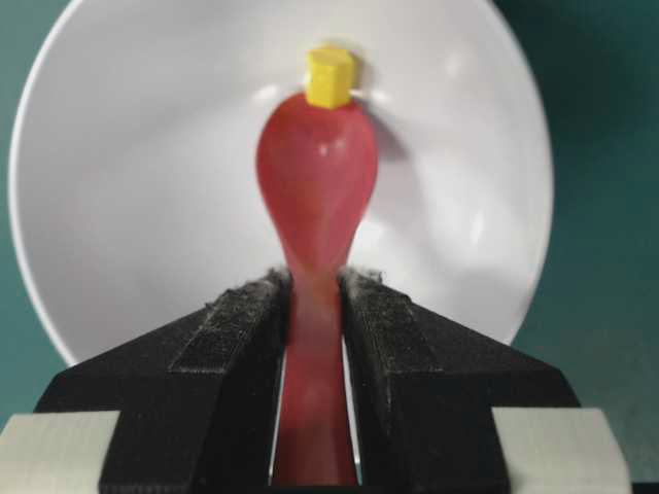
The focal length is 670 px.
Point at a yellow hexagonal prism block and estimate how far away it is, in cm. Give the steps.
Pixel: (330, 77)
Endpoints: (328, 108), (332, 47)
Size in the image = √((332 - 328)² + (108 - 47)²) = 61 px
Actual size ≈ 1.8 cm
Depth = focal length · actual size / size in the image = 670 · 1.8 / 61 = 19.8 cm
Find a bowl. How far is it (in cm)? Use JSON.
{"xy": [125, 185], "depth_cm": 21.7}
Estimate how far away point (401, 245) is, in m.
0.220
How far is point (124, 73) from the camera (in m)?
0.201
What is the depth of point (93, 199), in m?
0.210
